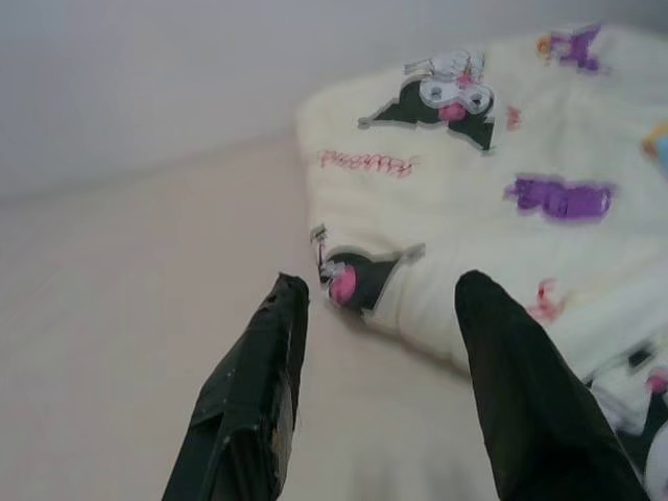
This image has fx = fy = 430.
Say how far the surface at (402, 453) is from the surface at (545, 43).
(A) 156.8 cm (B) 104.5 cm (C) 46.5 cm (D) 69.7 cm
(D)
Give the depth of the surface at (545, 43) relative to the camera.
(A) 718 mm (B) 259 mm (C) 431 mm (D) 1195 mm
(A)
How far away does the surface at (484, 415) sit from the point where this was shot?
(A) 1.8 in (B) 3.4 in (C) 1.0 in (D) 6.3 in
(B)
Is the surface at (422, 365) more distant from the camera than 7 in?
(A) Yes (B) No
(A)
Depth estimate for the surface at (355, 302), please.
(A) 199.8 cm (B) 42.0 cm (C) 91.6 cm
(B)
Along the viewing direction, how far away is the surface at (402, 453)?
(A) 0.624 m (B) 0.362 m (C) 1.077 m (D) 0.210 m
(B)
